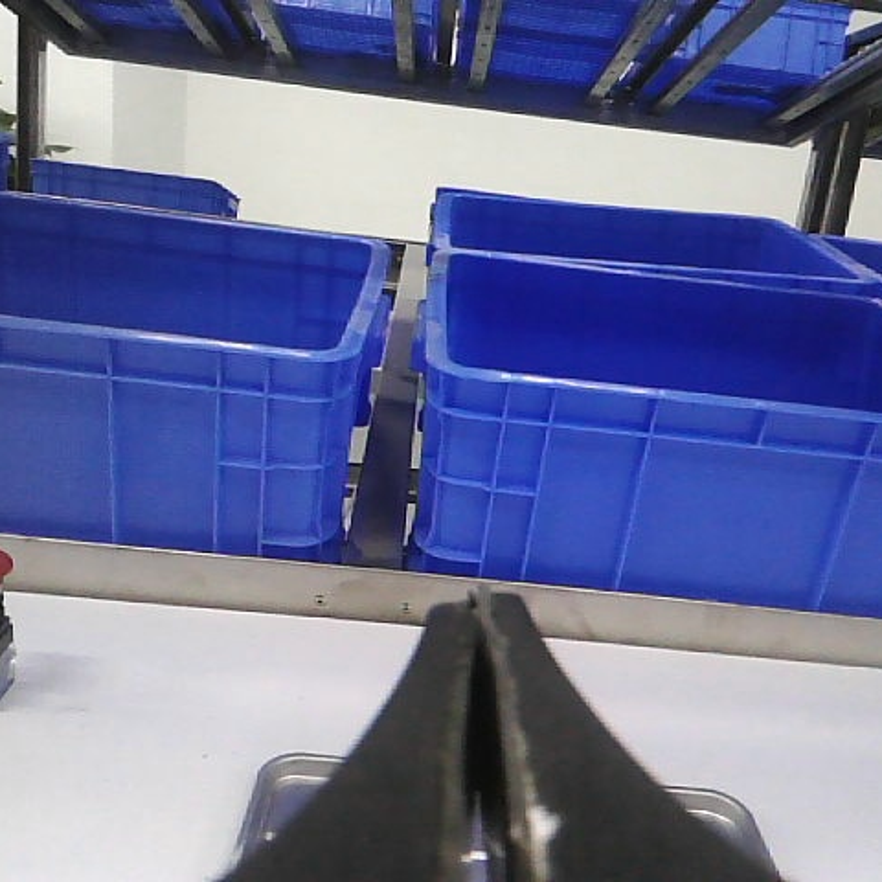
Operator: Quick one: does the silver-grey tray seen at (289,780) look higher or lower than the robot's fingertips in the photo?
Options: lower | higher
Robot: lower
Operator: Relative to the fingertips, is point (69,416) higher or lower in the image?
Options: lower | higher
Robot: higher
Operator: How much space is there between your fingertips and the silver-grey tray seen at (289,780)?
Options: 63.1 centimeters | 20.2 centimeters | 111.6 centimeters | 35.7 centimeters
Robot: 35.7 centimeters
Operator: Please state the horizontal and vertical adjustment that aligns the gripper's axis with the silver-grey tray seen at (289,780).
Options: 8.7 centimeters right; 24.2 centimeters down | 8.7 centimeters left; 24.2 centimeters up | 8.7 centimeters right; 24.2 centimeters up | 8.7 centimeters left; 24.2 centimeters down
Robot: 8.7 centimeters left; 24.2 centimeters down
